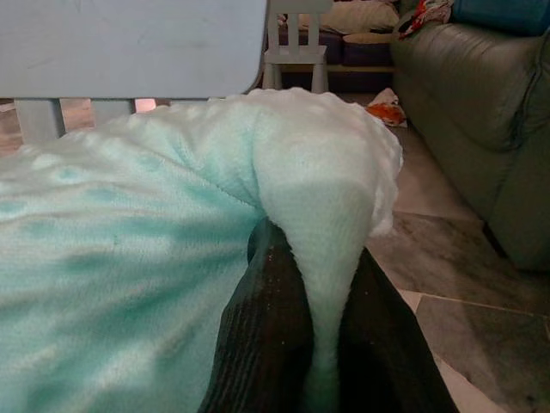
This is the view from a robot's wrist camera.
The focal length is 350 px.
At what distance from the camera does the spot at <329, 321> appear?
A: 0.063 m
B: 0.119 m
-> A
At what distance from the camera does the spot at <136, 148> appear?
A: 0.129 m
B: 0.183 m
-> A
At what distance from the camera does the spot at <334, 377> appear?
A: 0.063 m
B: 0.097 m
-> A
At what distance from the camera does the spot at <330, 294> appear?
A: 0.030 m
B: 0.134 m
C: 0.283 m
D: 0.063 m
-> D
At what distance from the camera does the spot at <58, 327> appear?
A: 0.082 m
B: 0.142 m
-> A
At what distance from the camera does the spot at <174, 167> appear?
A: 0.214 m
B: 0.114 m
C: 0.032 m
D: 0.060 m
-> B
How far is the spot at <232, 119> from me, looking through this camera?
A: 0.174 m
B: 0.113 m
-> B
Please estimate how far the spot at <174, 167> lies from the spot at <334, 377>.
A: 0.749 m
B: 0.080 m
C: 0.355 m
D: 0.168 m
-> B
